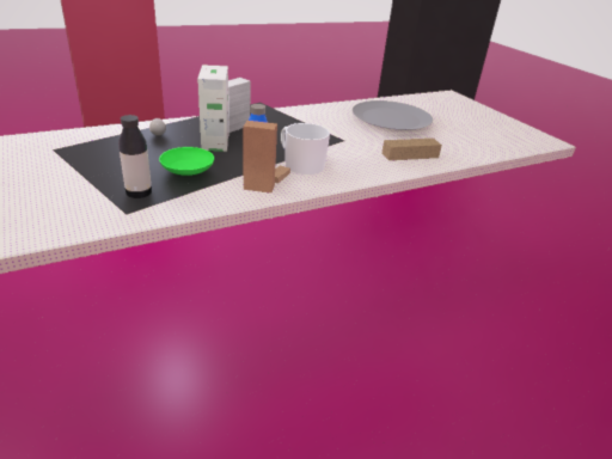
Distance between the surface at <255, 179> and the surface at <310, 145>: 14.4 cm
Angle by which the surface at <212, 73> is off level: 1 deg
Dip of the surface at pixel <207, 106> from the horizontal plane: 90 deg
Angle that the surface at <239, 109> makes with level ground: 90 deg
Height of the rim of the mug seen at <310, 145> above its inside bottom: 8.1 cm
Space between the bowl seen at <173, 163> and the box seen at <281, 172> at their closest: 11.8 cm
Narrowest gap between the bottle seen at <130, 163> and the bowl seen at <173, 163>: 4.9 cm
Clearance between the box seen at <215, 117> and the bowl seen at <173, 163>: 4.6 cm
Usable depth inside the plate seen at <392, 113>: 1.2 cm
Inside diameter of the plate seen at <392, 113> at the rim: 22.7 cm
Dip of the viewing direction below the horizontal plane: 33 deg
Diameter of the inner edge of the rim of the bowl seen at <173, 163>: 10.8 cm
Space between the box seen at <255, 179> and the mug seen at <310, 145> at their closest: 7.6 cm
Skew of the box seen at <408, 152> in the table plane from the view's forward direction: 72 deg
